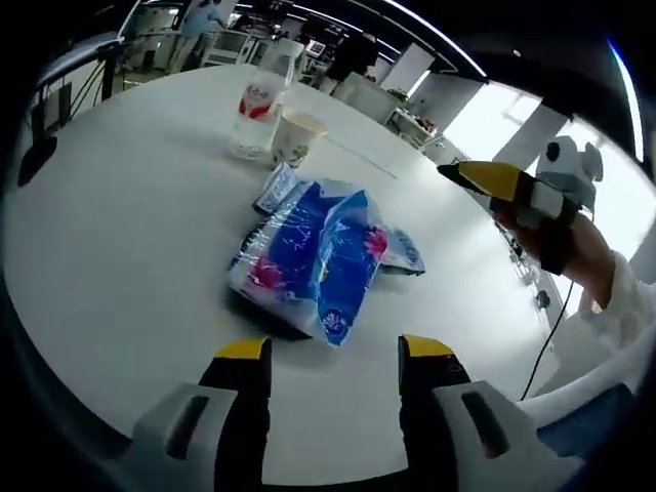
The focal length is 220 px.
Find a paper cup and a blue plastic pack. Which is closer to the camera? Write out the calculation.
Paper cup: pixel (299, 132), depth ~ 23.9 cm
Blue plastic pack: pixel (305, 267), depth ~ 14.8 cm
Compare the depths: 14.8 < 23.9
Closer: blue plastic pack
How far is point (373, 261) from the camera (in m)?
0.207
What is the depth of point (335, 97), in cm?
139.9
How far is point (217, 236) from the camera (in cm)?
18.5
